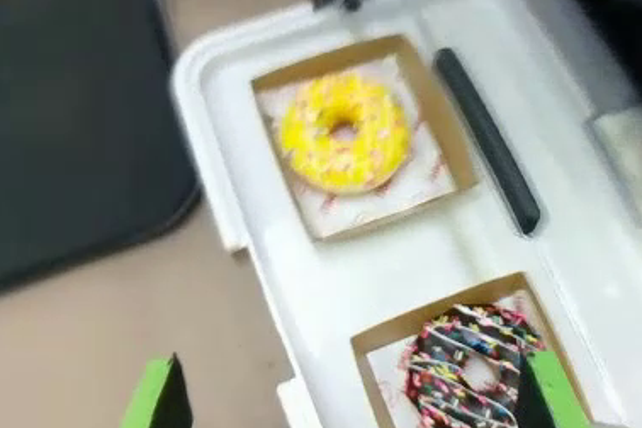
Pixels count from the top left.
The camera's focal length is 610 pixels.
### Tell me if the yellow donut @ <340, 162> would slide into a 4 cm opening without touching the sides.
No.

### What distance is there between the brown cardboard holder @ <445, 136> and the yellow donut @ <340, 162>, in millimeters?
Approx. 83 mm.

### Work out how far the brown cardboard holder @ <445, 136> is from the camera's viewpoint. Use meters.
Approx. 0.452 m.

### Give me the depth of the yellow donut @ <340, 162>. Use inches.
Approx. 16.7 in.

